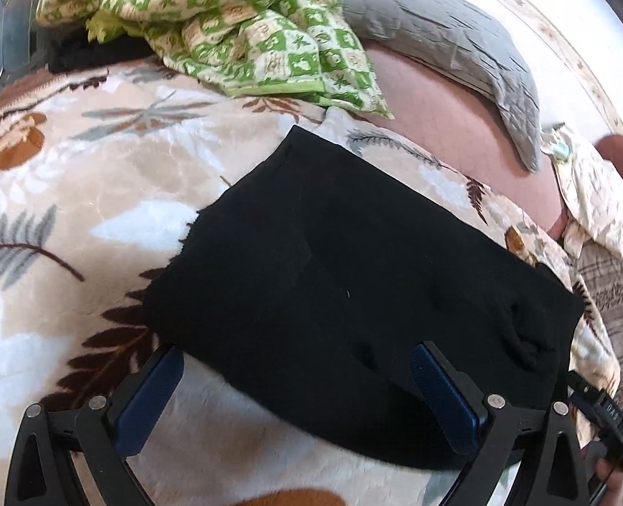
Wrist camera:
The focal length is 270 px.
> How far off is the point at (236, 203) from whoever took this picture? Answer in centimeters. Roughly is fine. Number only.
17
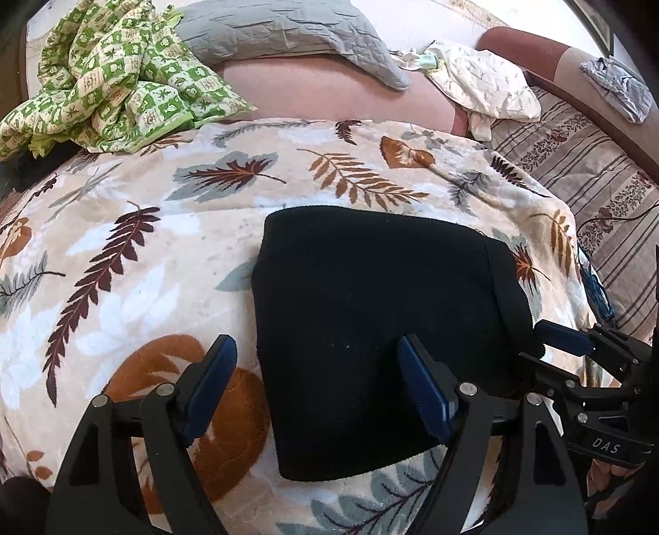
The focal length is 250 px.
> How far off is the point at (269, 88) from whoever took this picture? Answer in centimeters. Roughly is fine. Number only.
47
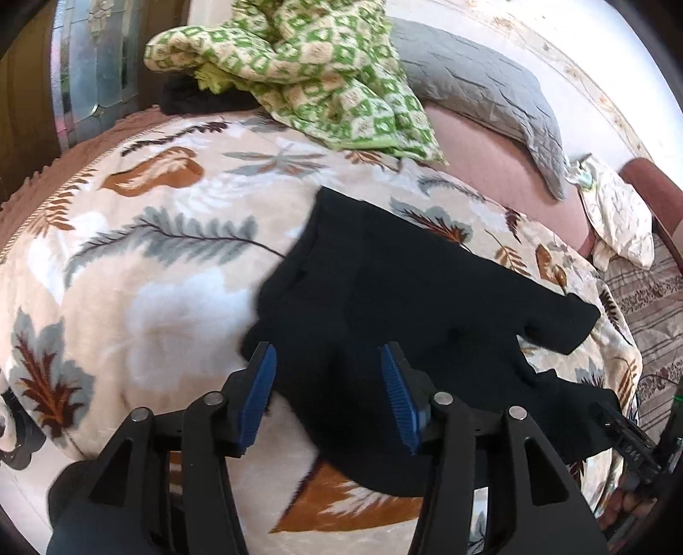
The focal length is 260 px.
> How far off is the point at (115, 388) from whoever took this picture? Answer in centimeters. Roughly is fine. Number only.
13
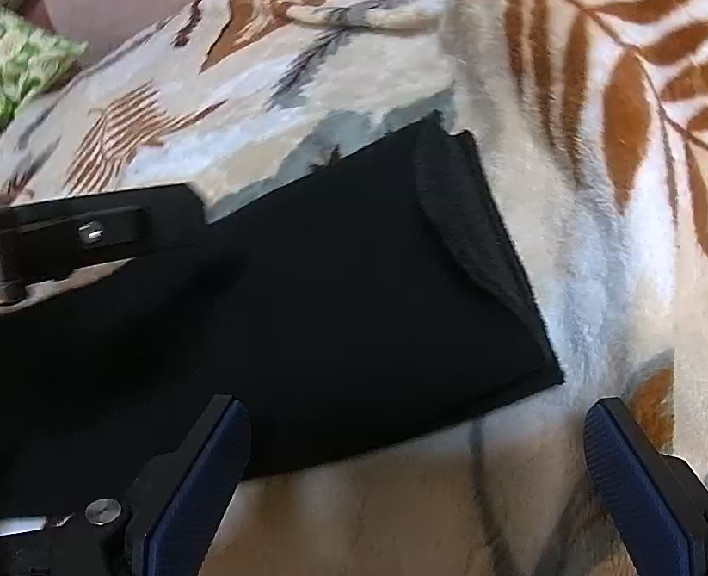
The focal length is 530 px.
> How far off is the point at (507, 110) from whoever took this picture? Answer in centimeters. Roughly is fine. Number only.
18
